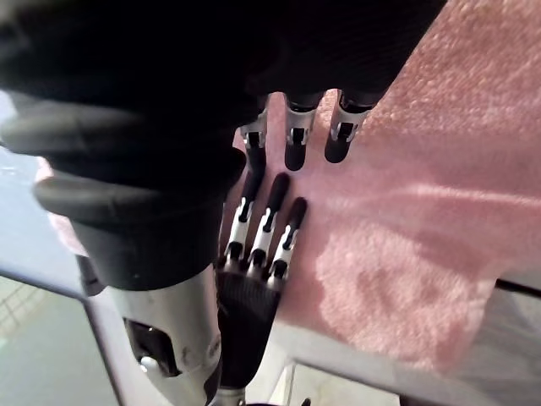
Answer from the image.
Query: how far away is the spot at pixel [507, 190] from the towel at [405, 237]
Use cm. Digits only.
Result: 8.1
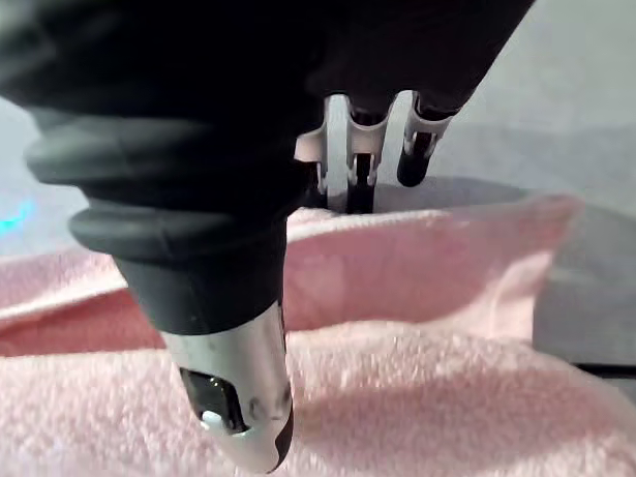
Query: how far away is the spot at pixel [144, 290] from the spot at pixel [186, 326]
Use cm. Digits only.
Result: 1.1
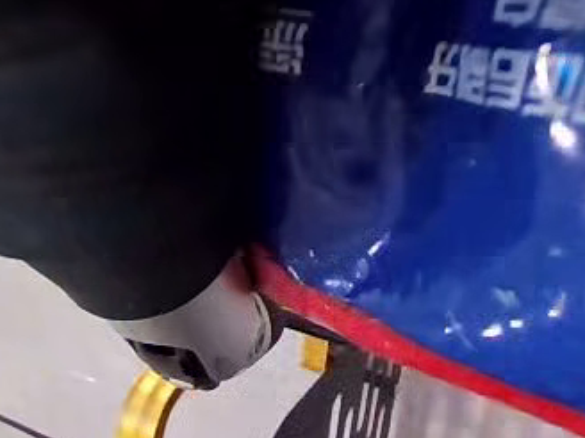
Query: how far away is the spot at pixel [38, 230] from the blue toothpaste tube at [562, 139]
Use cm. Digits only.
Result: 5.8
